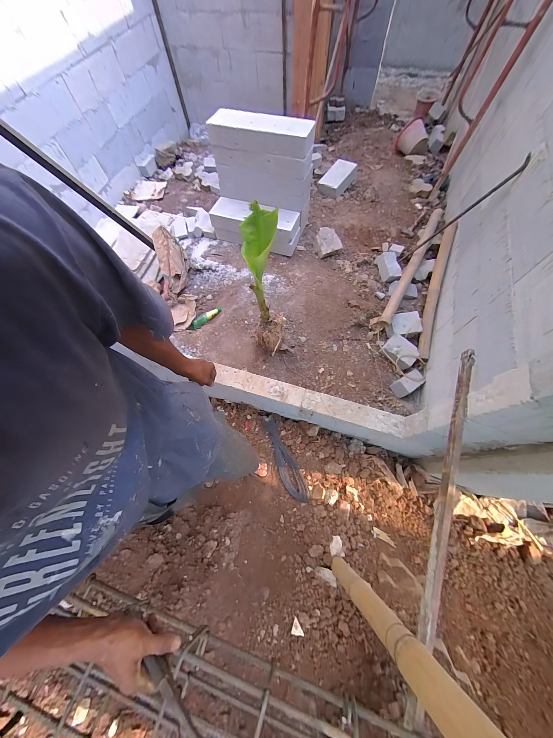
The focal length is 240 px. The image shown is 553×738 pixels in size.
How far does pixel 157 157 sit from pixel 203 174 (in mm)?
478

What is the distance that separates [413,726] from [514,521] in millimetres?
925

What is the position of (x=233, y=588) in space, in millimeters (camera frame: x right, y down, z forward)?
(-146, 742, 820)

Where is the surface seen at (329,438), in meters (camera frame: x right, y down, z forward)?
(0.281, 0.366, 1.275)

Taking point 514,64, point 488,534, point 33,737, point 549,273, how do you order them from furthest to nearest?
1. point 514,64
2. point 488,534
3. point 549,273
4. point 33,737

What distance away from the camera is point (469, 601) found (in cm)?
90.6

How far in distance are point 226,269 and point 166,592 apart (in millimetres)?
1621

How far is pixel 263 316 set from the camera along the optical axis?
121.4 cm

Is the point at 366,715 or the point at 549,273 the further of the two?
the point at 549,273

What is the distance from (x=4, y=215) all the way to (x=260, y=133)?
1.617 m

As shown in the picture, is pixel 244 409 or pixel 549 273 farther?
pixel 244 409

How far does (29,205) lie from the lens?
5.35 inches

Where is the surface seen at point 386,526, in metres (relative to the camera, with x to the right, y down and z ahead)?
(0.479, 0.687, 1.060)

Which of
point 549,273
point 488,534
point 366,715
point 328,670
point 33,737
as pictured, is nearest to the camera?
point 366,715

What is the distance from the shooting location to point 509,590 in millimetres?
922

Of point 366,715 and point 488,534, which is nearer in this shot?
point 366,715

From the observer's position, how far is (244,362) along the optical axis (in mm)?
1471

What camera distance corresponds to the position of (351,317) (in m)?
1.551

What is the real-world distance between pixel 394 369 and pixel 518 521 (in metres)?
0.856

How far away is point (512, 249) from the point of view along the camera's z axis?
102.7cm

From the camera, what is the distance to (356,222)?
5.969ft

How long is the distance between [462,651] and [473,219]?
6.553 feet

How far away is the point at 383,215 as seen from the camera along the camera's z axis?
1.885m
